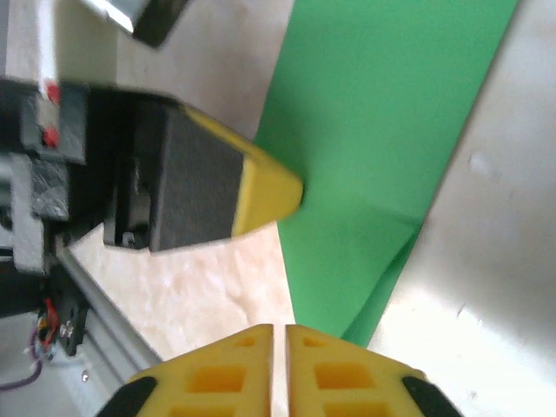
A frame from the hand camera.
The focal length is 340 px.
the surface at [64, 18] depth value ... 0.111 metres
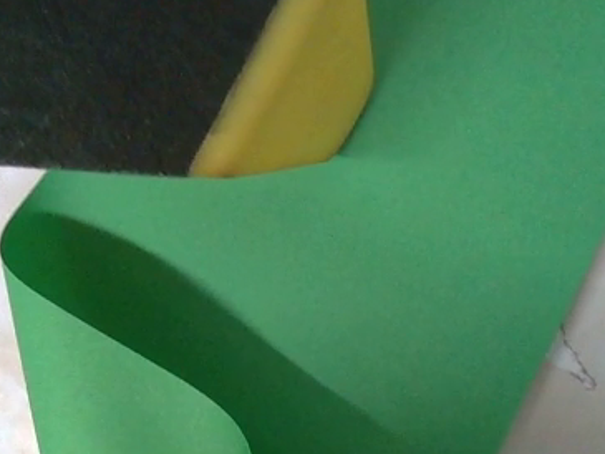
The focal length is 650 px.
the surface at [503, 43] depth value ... 0.109 metres
